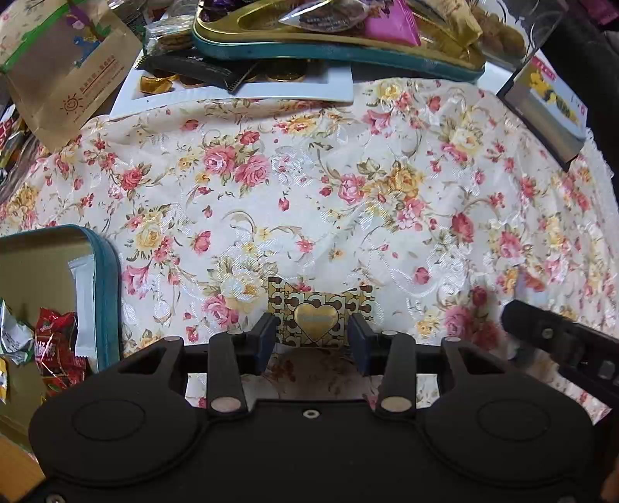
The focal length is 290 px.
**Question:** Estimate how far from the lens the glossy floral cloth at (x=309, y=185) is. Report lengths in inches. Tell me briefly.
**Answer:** 8 in.

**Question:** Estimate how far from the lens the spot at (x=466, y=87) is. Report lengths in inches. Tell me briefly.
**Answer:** 9 in.

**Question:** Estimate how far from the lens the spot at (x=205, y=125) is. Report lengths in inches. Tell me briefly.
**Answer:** 8 in.

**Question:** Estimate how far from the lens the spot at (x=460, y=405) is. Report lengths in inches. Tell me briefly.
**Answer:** 2 in.

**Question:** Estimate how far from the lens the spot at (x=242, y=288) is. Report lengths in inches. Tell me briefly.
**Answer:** 8 in.

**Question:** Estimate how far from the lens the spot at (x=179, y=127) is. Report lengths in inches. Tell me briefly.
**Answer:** 8 in.

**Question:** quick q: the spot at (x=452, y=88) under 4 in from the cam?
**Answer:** no

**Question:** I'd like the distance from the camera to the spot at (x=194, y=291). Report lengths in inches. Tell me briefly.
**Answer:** It's roughly 7 in from the lens.

